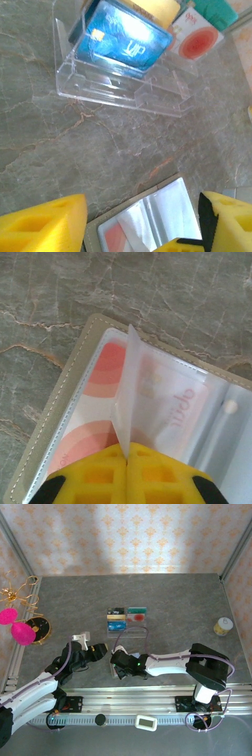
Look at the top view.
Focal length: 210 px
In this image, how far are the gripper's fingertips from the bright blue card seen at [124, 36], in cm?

Roughly 15.0 cm

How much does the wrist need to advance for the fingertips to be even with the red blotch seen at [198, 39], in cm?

Roughly 20.8 cm

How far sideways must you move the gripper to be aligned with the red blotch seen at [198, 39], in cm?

6.7 cm right

